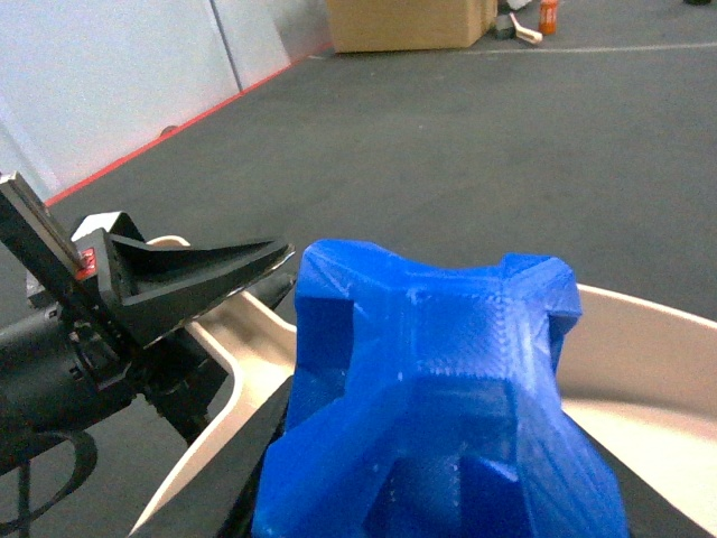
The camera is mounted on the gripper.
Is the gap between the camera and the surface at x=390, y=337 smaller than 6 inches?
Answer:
Yep
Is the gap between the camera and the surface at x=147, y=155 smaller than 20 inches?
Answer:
Nope
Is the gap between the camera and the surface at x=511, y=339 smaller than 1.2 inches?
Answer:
Nope
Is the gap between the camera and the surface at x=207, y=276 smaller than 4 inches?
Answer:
Nope
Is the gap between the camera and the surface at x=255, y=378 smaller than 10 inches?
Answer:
Yep
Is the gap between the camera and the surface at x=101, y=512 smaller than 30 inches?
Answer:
Yep
